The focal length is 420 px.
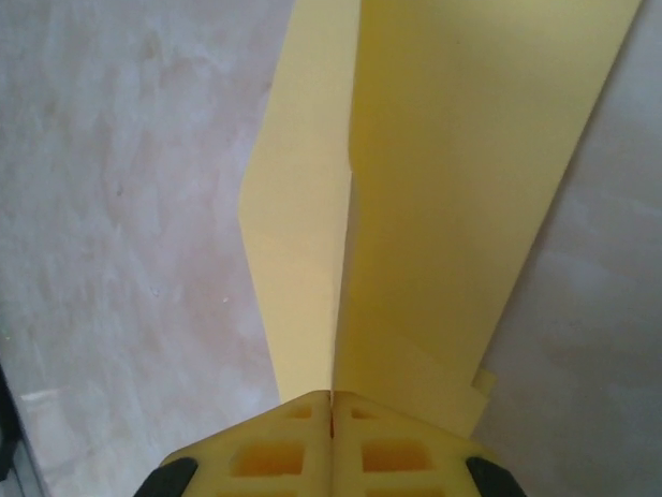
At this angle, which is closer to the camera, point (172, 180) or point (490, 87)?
point (490, 87)

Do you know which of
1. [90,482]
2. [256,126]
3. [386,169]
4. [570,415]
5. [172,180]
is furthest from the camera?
[90,482]

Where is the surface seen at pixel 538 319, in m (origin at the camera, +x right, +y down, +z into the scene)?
(0.045, 0.016, 0.092)

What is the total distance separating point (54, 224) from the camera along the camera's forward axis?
0.835 feet

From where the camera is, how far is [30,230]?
0.279 meters

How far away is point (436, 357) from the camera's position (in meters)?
0.104

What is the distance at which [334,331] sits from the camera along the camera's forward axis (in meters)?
0.125

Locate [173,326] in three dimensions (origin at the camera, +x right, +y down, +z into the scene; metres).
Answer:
(-0.066, 0.033, 0.176)

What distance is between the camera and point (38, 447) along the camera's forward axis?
266 millimetres

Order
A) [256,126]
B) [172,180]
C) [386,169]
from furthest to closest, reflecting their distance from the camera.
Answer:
[172,180], [256,126], [386,169]

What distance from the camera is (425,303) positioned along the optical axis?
10.6cm

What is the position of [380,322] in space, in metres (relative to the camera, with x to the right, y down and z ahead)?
(0.013, 0.020, 0.114)

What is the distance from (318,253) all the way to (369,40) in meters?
0.063

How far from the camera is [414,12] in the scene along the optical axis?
112 millimetres

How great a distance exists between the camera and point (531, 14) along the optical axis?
3.72 inches

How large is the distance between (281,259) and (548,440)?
0.089 metres

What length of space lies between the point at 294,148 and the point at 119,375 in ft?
0.482

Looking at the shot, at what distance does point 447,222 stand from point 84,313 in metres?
0.209

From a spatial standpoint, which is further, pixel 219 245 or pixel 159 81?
pixel 159 81

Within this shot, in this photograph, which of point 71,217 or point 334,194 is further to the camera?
point 71,217

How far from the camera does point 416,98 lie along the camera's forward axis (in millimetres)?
110

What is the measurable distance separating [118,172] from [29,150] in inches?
5.08

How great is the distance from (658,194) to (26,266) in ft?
1.110
